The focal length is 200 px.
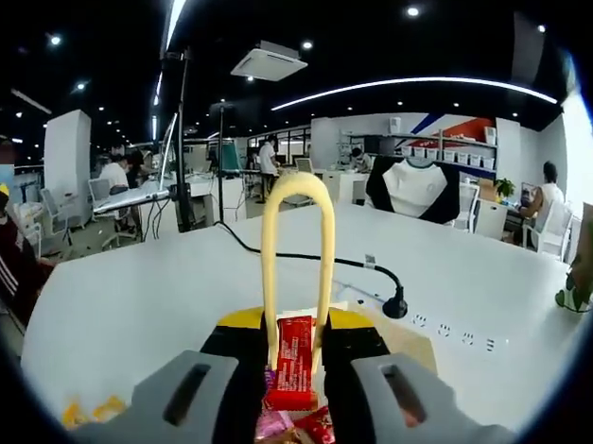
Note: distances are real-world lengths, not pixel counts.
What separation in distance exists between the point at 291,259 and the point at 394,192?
2.194 ft

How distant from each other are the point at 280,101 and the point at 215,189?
3664mm

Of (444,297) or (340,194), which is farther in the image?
(340,194)

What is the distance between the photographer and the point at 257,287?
0.299 meters

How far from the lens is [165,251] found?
0.390 metres

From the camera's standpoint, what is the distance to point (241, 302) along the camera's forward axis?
261mm

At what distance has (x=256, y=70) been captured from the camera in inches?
95.49

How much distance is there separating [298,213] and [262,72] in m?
3.010

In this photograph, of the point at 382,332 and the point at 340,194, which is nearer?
the point at 382,332

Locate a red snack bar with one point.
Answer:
(291, 362)

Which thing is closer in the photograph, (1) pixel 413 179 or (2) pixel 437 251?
(2) pixel 437 251

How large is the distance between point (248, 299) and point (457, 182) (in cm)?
87.4

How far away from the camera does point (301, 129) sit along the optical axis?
5.385 meters

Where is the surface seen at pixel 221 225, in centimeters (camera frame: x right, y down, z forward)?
(-23.2, 1.1, 59.0)

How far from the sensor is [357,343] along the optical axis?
0.069 m

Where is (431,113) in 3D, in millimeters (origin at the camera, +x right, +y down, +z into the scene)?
(3305, -2619, 3472)

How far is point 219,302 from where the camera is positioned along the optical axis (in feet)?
0.839

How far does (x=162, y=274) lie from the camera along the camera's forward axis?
304 mm
